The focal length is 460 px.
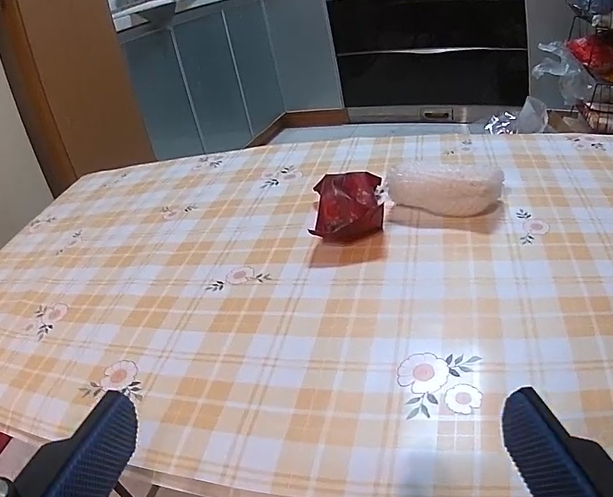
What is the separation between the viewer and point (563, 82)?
1.331 metres

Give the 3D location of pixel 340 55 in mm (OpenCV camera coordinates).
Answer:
(158, -923, 2049)

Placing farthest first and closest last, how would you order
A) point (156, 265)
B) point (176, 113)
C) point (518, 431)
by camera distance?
point (176, 113)
point (156, 265)
point (518, 431)

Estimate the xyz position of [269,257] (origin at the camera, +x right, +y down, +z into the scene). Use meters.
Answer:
(-0.040, 0.010, 0.491)

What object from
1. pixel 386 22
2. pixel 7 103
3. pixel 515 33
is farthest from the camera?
pixel 386 22

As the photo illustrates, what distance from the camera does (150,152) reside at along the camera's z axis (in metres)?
1.320

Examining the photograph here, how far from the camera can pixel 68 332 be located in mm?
452

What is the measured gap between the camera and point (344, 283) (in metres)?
0.431

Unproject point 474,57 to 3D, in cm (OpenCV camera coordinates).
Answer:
(74.5, -86.4, 183.3)

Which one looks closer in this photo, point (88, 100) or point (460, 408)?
point (460, 408)

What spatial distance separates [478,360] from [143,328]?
0.312m

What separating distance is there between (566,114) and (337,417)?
1.541 meters

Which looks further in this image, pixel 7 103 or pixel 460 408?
pixel 7 103

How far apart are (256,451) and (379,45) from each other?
6.626ft

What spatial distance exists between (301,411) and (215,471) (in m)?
0.076

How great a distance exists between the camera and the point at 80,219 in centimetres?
70.8

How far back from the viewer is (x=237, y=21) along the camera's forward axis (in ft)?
5.977

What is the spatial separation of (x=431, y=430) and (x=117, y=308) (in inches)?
13.83

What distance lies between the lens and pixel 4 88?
2.865 ft

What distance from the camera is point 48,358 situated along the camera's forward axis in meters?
0.421

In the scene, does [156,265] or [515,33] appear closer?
[156,265]

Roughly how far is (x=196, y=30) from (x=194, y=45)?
2.52 inches

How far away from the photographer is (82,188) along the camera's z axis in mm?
843
